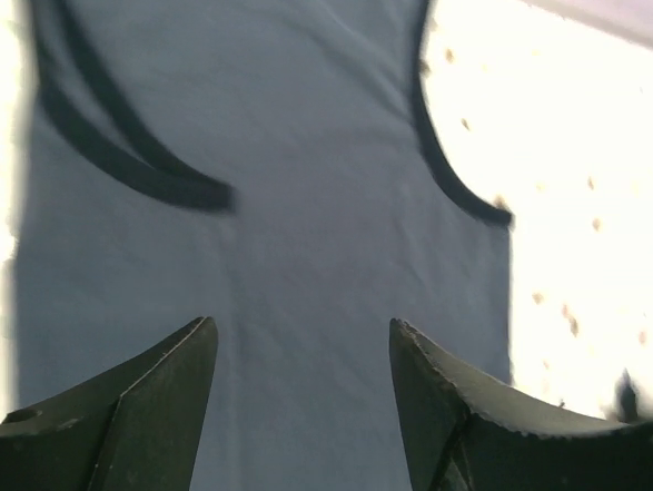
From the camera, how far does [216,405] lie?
0.919ft

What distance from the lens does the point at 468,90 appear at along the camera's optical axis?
0.387 metres

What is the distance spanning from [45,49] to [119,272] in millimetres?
136

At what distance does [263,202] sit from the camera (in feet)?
0.989

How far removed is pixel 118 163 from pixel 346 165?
6.20 inches

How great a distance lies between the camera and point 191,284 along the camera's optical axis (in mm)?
278

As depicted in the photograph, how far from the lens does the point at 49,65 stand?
0.825 feet

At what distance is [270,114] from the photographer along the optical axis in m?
0.307

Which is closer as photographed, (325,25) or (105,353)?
(105,353)

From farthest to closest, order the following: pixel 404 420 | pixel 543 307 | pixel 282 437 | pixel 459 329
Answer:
pixel 543 307, pixel 459 329, pixel 282 437, pixel 404 420

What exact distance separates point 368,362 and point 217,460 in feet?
0.415

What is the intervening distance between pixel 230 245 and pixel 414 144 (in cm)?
17.3

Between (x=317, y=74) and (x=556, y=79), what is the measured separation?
0.268 meters

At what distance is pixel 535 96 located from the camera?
423 millimetres

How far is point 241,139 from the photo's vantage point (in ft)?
0.977

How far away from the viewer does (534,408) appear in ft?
0.247

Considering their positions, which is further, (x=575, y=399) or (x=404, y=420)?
(x=575, y=399)

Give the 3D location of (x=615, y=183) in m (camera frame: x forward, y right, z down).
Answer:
(0.469, 0.315, -0.068)

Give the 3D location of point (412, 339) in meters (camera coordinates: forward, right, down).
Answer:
(0.120, 0.024, 0.026)

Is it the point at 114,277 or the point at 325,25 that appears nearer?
the point at 114,277

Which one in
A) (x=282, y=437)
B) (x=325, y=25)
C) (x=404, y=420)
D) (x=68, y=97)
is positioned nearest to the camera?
(x=404, y=420)

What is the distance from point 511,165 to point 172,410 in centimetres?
38.4

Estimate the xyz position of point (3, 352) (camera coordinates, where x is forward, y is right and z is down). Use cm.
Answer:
(23.4, -17.8, 5.9)
